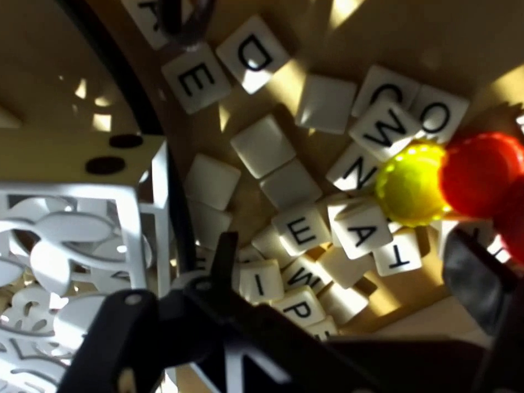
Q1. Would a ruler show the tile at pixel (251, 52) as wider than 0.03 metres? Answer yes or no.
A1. No

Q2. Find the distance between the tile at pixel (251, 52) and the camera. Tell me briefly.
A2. It's roughly 0.138 metres from the lens.

